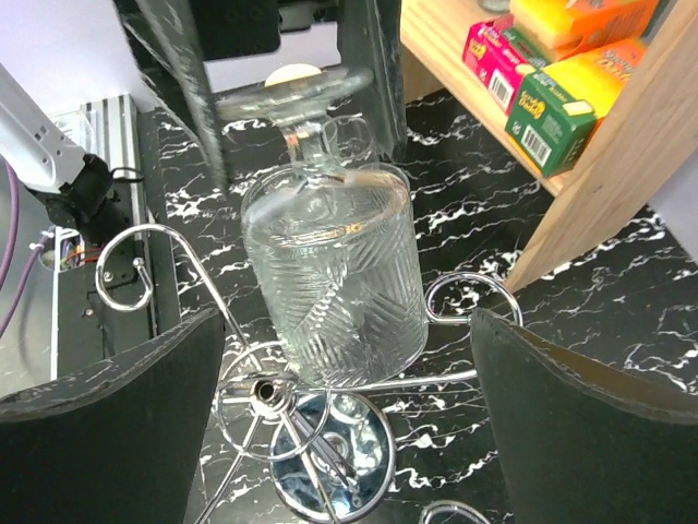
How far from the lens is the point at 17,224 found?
653 millimetres

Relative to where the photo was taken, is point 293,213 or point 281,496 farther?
point 281,496

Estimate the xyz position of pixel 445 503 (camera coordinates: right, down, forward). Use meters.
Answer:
(0.101, 0.259, 0.463)

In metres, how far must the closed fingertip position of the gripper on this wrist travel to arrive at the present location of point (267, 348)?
0.428

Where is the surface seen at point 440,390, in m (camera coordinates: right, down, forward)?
(0.106, 0.151, 0.521)

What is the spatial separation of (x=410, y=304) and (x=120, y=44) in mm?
804

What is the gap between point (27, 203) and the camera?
2.222 feet

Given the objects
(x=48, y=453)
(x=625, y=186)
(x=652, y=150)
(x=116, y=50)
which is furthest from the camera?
(x=116, y=50)

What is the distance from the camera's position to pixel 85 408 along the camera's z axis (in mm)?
71

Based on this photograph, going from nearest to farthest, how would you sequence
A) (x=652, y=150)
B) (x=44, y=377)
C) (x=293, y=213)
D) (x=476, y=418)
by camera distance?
(x=293, y=213), (x=652, y=150), (x=476, y=418), (x=44, y=377)

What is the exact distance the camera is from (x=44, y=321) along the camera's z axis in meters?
0.580

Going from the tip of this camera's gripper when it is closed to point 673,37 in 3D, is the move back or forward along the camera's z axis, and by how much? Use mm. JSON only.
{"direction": "forward", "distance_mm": 104}

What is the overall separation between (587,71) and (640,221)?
35.4 centimetres

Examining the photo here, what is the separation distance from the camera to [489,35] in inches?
17.21

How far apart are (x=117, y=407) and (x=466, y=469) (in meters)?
0.477

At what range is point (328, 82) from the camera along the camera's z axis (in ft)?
0.477

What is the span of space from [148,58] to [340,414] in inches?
16.65

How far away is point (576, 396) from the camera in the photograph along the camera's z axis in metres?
0.080

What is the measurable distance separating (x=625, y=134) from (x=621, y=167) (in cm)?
6.8

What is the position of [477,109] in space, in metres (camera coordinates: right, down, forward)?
(0.132, -0.168, 0.454)

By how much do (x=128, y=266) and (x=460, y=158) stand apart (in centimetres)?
53.4

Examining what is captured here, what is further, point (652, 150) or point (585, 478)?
point (652, 150)

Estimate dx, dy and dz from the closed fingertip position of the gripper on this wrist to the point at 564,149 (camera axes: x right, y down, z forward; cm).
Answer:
(18.2, -12.0, 21.3)

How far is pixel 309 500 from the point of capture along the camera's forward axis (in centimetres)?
45.8

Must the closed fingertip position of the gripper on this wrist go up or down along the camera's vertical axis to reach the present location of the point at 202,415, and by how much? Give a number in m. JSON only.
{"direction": "down", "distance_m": 0.025}

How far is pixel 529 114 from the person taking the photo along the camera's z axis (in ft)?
1.251

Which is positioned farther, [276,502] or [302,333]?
[276,502]
